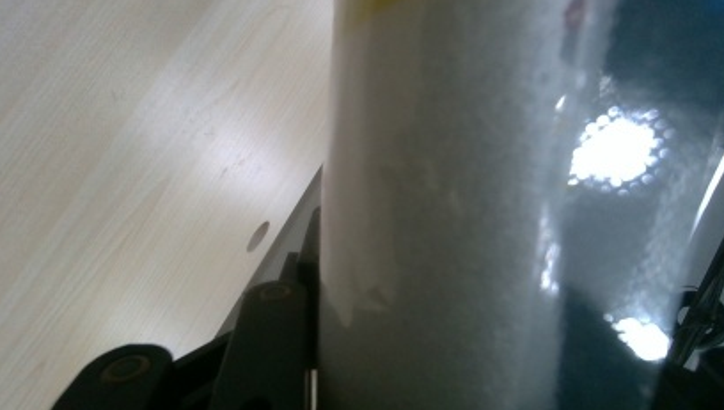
How far does the camera sit from the spot at pixel (118, 306)? -> 31.4cm
Which lies at a shorter distance from the camera: the spot at pixel (263, 323) or the spot at pixel (123, 288)? -> the spot at pixel (263, 323)
I need to know which is nearer the camera, the spot at pixel (323, 23) or the spot at pixel (174, 68). -> the spot at pixel (174, 68)
